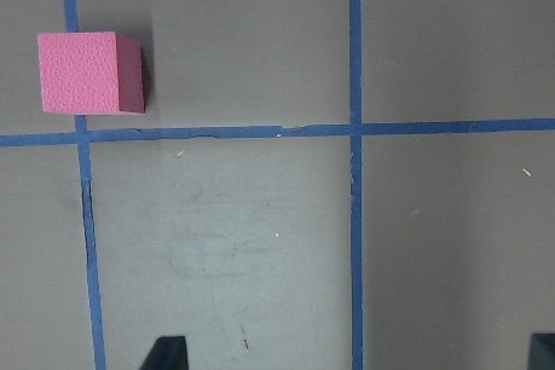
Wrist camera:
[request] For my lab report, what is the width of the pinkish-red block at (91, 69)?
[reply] about 3.0 inches
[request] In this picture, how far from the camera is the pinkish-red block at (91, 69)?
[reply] about 16.9 inches
